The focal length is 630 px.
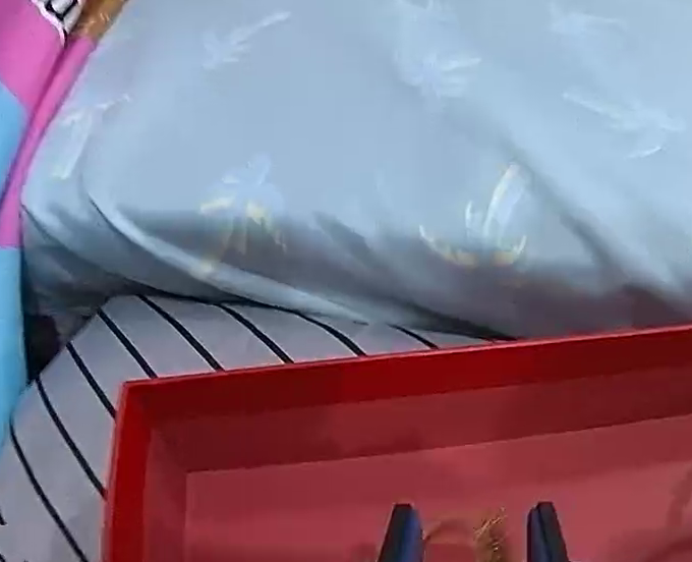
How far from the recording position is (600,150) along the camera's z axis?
211 mm

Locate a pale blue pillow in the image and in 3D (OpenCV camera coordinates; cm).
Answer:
(575, 103), at (8.8, -7.3, 23.2)

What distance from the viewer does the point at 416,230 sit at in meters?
0.195

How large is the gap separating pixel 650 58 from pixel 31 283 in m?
0.294

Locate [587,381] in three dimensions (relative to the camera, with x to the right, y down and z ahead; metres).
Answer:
(0.065, 0.027, 0.159)

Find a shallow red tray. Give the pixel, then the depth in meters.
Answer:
(310, 398), 0.157 meters

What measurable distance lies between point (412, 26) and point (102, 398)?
0.678 ft

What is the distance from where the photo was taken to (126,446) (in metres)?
0.142

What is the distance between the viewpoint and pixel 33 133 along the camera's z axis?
0.780ft

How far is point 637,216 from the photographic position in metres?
0.188

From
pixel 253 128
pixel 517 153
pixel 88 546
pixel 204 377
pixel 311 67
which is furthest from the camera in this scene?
pixel 311 67

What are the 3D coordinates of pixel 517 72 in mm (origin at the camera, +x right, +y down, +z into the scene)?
(68, -89, 247)

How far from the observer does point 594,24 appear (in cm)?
28.3

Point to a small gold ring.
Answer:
(462, 558)

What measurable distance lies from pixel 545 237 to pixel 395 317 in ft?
0.186

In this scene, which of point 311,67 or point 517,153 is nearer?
point 517,153

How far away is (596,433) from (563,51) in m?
0.177

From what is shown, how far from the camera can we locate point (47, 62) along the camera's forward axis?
247mm

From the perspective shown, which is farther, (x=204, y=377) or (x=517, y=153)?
(x=517, y=153)

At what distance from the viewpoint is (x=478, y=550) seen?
158 mm
